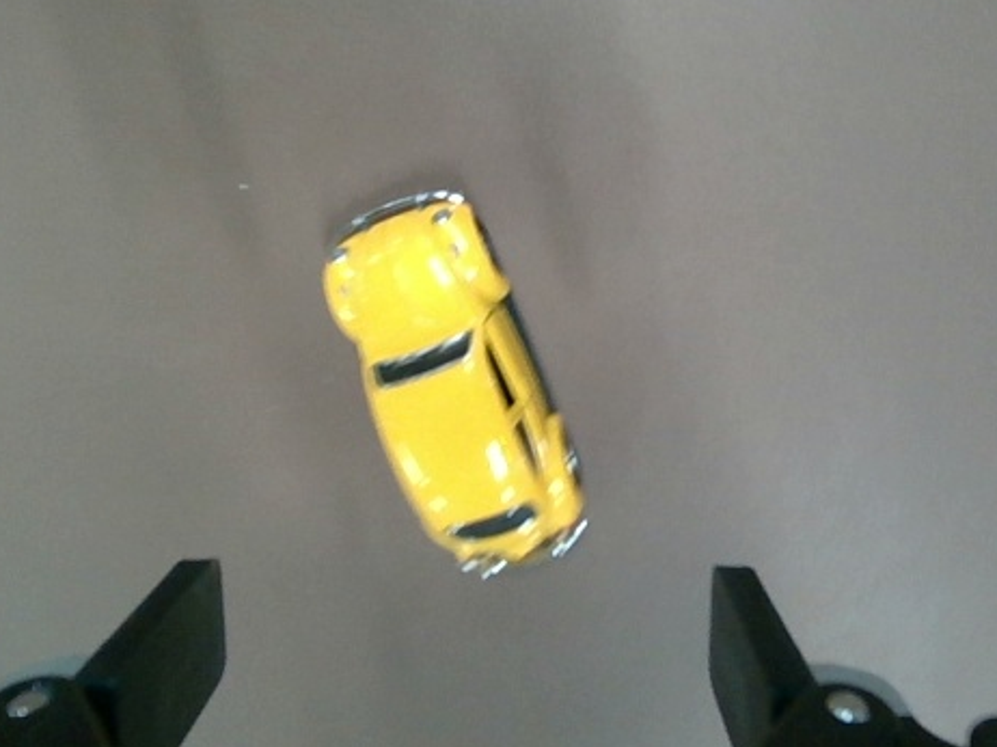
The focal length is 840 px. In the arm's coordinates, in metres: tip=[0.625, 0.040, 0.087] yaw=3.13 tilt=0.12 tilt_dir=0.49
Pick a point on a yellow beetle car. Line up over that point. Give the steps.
Yellow beetle car: at (454, 404)
Where the gripper would land: (510, 467)
Error right in the image ≈ -0.015 m
Error up in the image ≈ 0.017 m
Image right, in the arm's axes = (cos(yaw), sin(yaw)) = (cos(3.13), sin(3.13)) = (-1.000, 0.012)
Image up, in the arm's axes = (-sin(yaw), cos(yaw)) = (-0.012, -1.000)
Move = error right * image right + error up * image up = -0.015 * (-1.000, 0.012) + 0.017 * (-0.012, -1.000) = (0.015, -0.017) m
Goal = tip + move = (0.625, 0.040) + (0.015, -0.017) = (0.640, 0.023) m
Distance to move = sqrt(0.015^2 + (-0.017)^2) = 0.023 m
Lined up already (within 0.02 m)? 0.023 >= 0.02, so no
